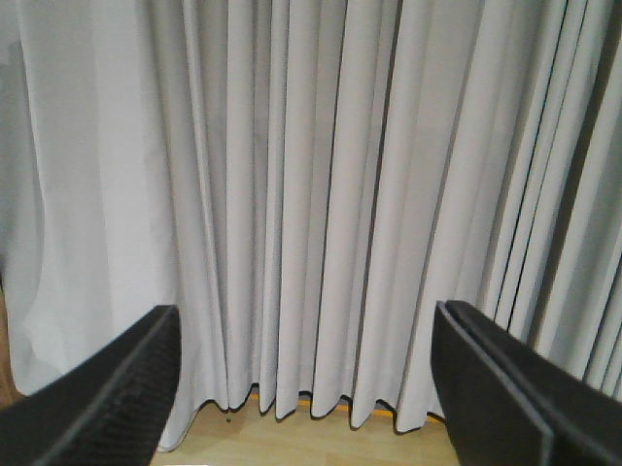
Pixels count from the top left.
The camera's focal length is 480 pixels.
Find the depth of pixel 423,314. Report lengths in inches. 47.6 inches.
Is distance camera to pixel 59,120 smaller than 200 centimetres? Yes.
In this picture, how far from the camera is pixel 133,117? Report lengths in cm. 99.3 centimetres.
